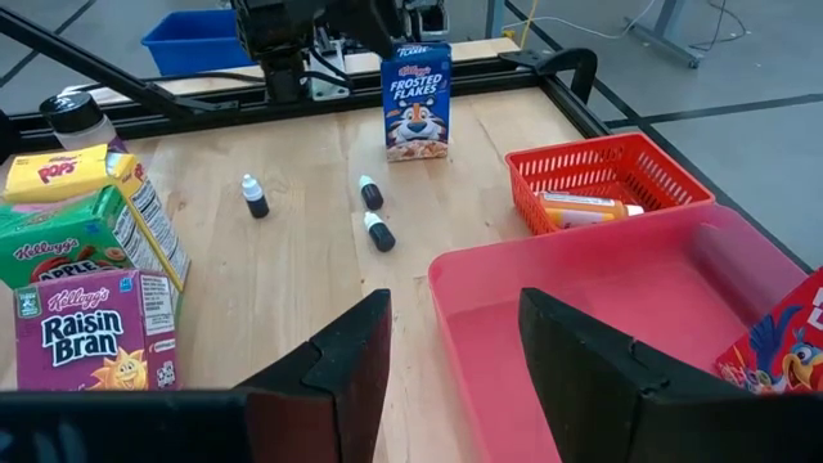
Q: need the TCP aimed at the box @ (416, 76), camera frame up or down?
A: up
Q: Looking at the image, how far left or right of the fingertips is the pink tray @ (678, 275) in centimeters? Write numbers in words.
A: twenty-two centimetres to the right
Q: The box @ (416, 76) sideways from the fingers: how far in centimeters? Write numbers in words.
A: one centimetre to the left
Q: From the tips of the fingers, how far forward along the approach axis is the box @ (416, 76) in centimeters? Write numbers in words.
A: thirty-six centimetres
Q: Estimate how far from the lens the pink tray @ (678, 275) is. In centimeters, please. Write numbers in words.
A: thirty-six centimetres
